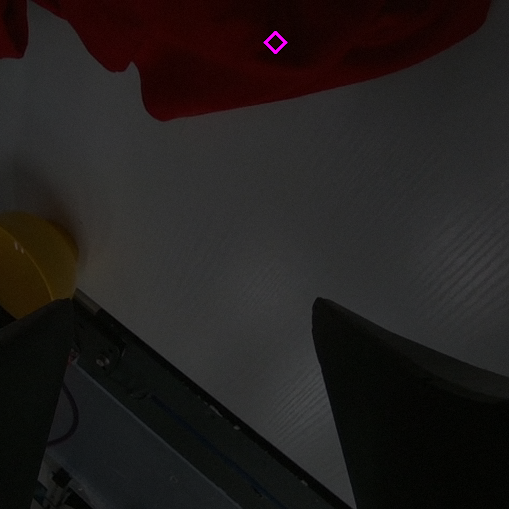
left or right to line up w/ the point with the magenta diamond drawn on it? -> right
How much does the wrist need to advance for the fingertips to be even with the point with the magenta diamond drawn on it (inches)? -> 4.1
